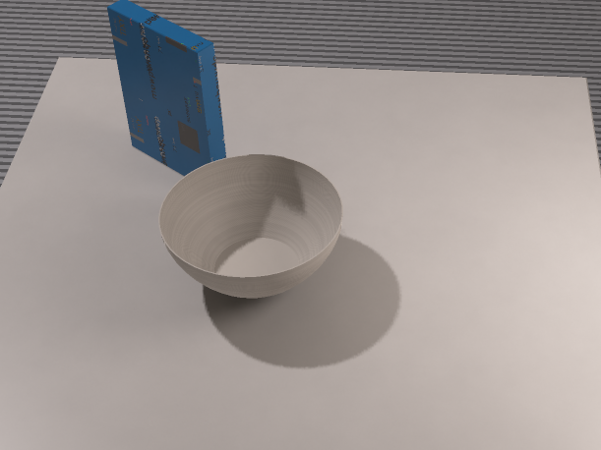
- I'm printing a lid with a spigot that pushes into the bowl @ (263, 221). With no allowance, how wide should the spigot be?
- ~168 millimetres
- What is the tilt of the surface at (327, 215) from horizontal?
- ~61°
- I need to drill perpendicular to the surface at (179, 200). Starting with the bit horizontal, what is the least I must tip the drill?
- ~18°
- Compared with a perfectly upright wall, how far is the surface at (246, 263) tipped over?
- ~90°
